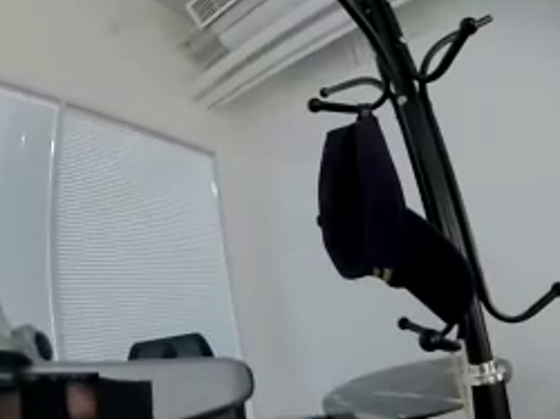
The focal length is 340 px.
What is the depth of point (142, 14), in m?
2.074
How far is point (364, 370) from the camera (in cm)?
196.9
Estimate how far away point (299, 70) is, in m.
2.443
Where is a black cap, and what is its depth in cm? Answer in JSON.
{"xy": [372, 216], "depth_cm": 37.1}
